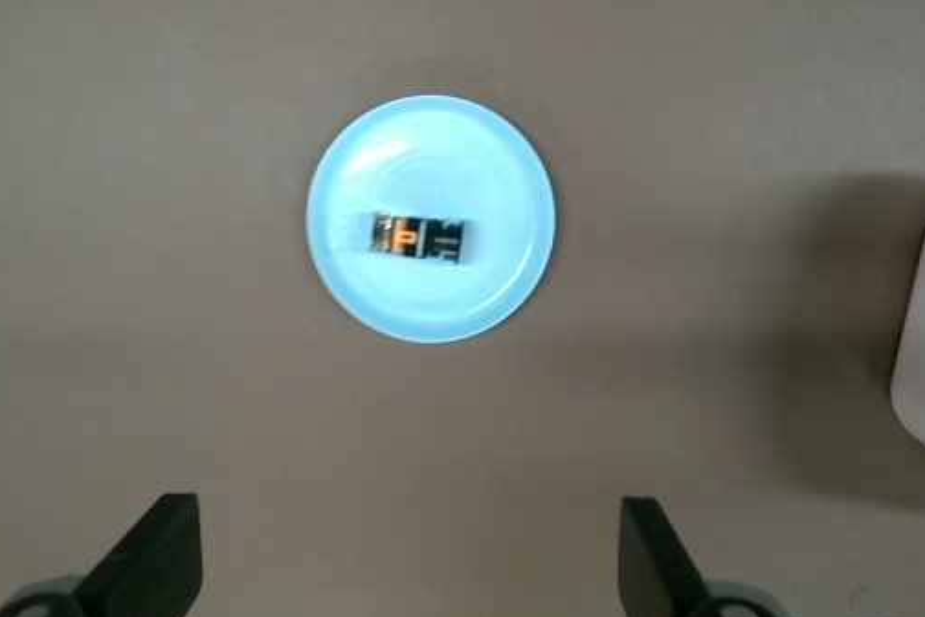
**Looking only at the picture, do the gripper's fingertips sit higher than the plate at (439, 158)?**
No

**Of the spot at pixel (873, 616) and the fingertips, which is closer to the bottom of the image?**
The spot at pixel (873, 616)

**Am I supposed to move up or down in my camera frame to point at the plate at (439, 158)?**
Up

